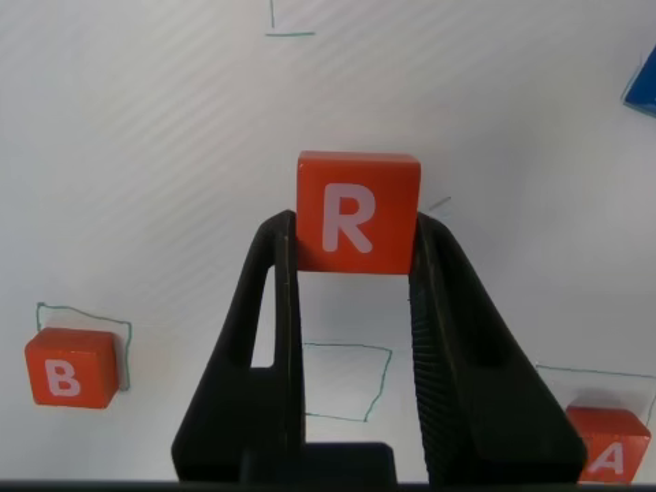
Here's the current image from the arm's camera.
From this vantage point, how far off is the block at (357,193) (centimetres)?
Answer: The depth is 10.7 cm.
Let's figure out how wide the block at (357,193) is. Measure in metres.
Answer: Approximately 0.029 m.
